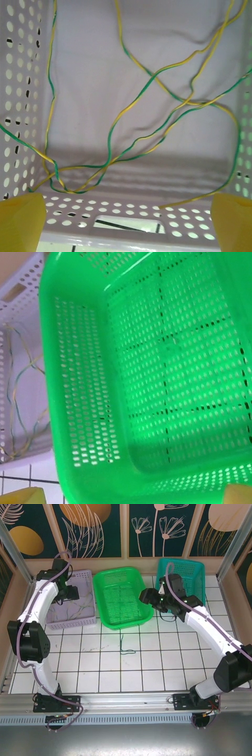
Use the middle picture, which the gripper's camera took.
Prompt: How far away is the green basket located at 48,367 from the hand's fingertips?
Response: Approx. 29.4 centimeters

